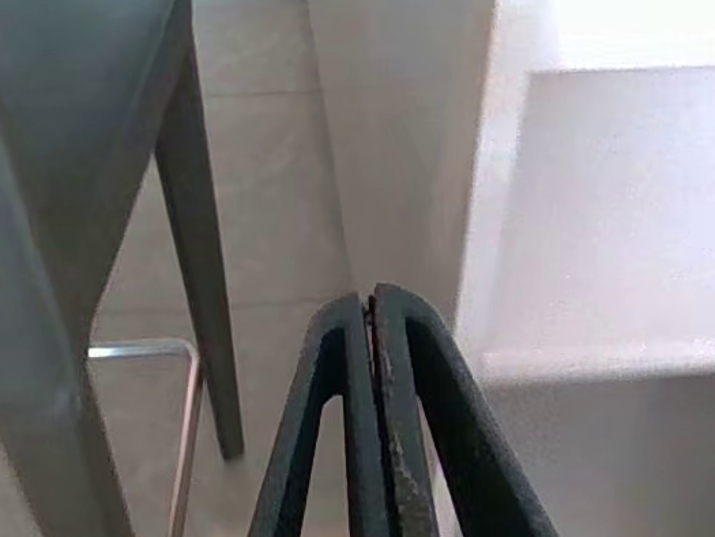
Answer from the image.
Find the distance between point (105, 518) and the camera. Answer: Its depth is about 41.8 cm.
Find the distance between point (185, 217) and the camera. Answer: Its depth is about 75.4 cm.
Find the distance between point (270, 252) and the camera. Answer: Its depth is about 129.5 cm.
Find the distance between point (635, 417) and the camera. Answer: Its depth is about 89.7 cm.
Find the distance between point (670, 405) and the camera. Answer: Its depth is about 91.0 cm.
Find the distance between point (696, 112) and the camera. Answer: Its depth is about 69.3 cm.
